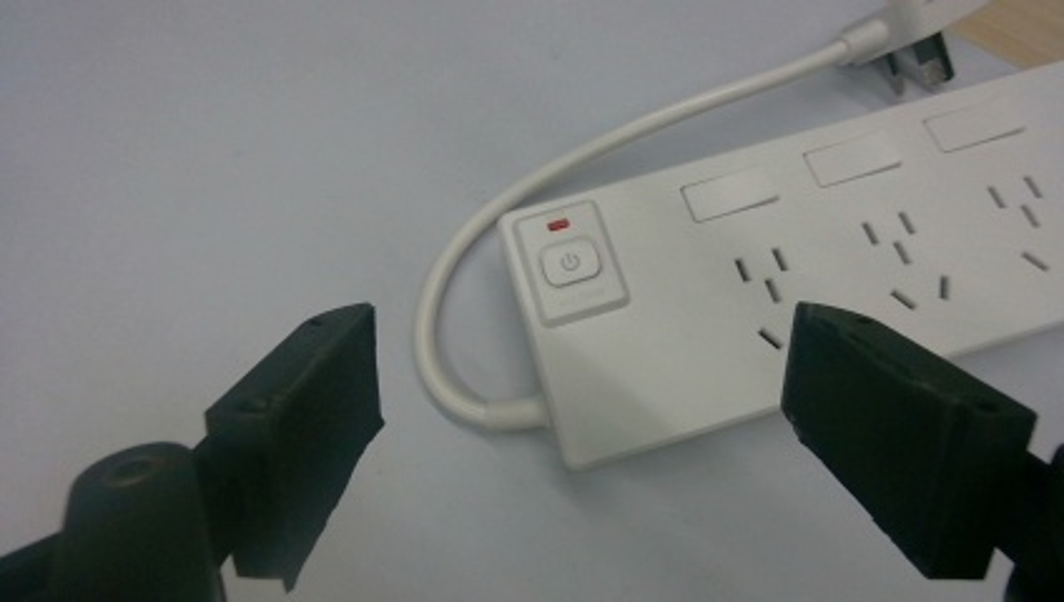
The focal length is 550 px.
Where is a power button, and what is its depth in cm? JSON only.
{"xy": [570, 259], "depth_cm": 17.5}
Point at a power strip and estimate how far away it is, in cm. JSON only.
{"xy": [884, 216], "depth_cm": 17.5}
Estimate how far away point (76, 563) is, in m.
0.05
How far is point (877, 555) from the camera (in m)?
0.17
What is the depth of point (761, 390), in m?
0.16
